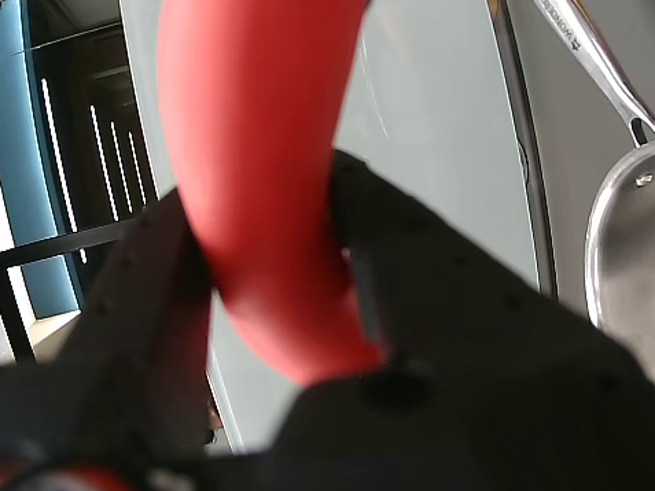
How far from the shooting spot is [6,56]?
338.5cm

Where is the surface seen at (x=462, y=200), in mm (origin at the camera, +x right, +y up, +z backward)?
(135, 44, -586)

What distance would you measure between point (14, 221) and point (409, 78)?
382.2 centimetres

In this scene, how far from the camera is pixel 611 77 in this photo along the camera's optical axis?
1.065 ft

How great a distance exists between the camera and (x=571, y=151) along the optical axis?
1.707ft

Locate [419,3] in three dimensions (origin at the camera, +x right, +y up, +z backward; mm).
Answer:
(90, 239, -544)

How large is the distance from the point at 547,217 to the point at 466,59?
0.186m

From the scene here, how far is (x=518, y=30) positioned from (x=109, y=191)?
361.7 centimetres

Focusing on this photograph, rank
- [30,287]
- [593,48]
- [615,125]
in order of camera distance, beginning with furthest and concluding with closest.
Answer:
1. [30,287]
2. [615,125]
3. [593,48]

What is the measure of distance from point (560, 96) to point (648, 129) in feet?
0.693

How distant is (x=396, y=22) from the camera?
1.780ft

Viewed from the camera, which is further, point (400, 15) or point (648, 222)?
point (400, 15)

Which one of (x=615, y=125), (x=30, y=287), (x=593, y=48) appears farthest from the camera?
(x=30, y=287)

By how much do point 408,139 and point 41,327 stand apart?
144.45 inches

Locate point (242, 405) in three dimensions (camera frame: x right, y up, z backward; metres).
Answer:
(-0.083, -0.157, -0.559)

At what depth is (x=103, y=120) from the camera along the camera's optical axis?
368.1 cm

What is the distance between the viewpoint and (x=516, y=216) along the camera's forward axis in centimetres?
60.1

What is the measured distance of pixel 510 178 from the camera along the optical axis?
0.595 meters

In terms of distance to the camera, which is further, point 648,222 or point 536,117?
point 536,117

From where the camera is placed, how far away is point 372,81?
0.546m

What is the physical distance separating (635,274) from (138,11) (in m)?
0.458

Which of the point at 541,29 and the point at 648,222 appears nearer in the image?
the point at 648,222

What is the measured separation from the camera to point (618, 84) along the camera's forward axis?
32.3cm
